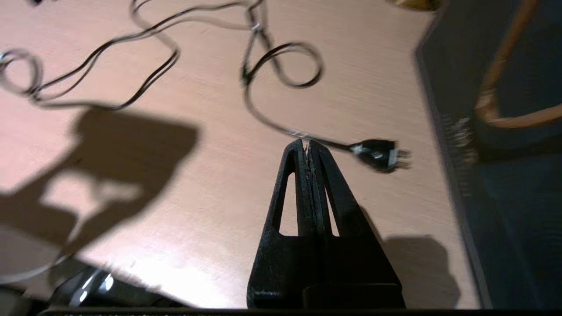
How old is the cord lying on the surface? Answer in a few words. Can't tell from the photo.
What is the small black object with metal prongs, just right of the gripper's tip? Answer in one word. Plug
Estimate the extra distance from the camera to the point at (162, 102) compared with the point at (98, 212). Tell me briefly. Depth difference is 6.0cm.
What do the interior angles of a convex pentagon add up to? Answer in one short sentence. They add up to 540 degrees.
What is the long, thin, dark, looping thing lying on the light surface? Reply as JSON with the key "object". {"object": "cord"}
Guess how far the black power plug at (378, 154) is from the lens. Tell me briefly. Around 29.7cm.
